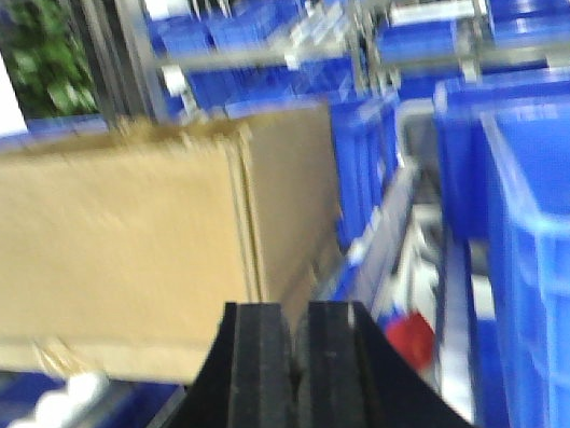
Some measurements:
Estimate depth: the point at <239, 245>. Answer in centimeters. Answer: 40.2 centimeters
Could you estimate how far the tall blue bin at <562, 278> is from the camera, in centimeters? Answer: 25.4 centimeters
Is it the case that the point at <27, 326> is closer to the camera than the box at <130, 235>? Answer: no
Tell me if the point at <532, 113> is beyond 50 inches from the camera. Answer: no
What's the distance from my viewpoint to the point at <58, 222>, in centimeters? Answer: 43.1 centimeters
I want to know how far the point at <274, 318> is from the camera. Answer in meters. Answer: 0.112 meters
